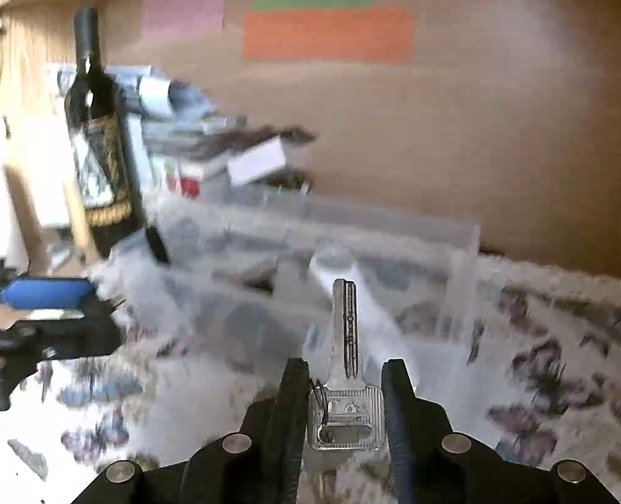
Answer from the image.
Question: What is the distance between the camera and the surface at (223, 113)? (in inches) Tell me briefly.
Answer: Estimated at 18.7 in.

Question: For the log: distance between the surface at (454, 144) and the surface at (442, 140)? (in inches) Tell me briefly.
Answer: 0.5 in or so.

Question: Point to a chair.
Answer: I don't see a chair.

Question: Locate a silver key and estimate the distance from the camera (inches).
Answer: (346, 364), 4.2 in

